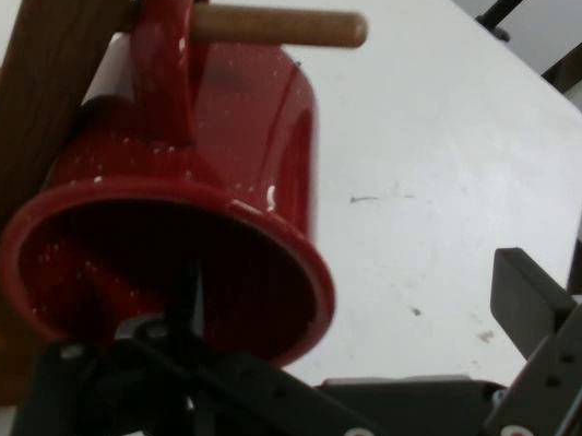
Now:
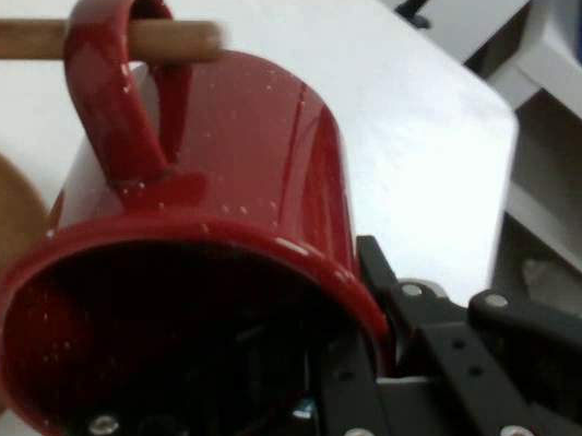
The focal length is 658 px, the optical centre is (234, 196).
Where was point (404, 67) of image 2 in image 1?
[487, 77]
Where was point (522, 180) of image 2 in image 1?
out of view
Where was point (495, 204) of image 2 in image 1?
[570, 220]
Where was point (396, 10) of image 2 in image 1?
[478, 19]
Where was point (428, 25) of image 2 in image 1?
[508, 38]
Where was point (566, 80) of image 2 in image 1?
out of view
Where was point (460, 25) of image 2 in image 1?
[538, 40]
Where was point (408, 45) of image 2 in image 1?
[492, 56]
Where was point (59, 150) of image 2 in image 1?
hidden
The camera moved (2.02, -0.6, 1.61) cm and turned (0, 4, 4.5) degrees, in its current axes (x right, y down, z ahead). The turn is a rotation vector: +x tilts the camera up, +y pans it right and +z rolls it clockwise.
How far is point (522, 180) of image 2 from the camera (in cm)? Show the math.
Same point in image 1: out of view, so can't triangulate
Depth ≈ 126.6 cm
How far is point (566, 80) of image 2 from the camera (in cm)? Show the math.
Same point in image 1: out of view, so can't triangulate
Depth ≈ 97.8 cm
